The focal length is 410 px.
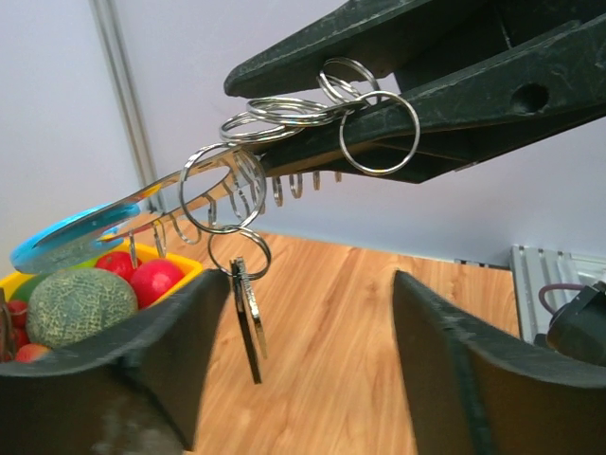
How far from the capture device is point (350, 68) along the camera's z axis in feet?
0.438

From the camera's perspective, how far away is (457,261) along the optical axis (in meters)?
0.717

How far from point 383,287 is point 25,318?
468 mm

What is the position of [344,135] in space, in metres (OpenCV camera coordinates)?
(0.012, -0.027, 0.120)

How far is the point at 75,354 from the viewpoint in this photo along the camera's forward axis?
0.075 m

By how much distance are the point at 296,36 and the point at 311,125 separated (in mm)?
28

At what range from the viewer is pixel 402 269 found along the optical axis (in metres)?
0.658

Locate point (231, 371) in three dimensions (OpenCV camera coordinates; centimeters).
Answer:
(-8.8, 17.7, 50.3)

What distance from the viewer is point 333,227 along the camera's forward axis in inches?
31.50

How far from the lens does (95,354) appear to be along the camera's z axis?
0.075 m

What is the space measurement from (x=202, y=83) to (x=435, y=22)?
67.6 cm

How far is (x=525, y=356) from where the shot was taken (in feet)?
0.275

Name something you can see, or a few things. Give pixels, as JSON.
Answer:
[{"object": "keyring", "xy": [243, 299]}]

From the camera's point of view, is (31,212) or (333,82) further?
(31,212)

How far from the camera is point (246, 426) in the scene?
1.440ft

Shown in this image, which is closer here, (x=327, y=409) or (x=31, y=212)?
(x=327, y=409)

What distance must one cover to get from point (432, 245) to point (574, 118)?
0.653 meters

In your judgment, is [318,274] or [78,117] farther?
[78,117]
